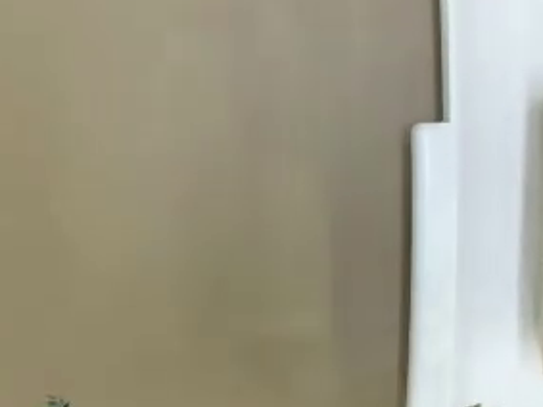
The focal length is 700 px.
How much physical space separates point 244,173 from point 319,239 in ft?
0.146

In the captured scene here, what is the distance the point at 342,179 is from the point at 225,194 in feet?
0.172

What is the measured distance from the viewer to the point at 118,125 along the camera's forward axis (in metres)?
0.302

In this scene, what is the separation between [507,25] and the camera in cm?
29.5

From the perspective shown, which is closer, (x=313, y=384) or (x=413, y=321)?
(x=413, y=321)

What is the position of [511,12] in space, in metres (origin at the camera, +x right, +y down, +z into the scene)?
(0.109, -0.087, 0.294)

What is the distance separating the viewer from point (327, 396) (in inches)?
12.59

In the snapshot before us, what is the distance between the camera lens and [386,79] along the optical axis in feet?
0.997

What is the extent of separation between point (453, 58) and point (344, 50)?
0.049 metres

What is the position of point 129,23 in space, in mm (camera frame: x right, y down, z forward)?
(-62, -80, 297)

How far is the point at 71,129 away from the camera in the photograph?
0.989 feet

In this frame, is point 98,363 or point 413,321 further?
point 98,363

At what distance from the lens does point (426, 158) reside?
0.281 metres

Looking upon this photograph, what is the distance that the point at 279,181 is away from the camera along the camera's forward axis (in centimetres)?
30.7

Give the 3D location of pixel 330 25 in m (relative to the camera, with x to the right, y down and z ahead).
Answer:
(0.027, -0.079, 0.301)

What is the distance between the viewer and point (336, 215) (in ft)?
1.017

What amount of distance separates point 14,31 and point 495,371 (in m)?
0.274

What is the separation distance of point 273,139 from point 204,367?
11.0 cm

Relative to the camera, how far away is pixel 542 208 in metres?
0.304

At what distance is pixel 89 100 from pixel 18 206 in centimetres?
5.9

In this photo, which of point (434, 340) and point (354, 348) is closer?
point (434, 340)
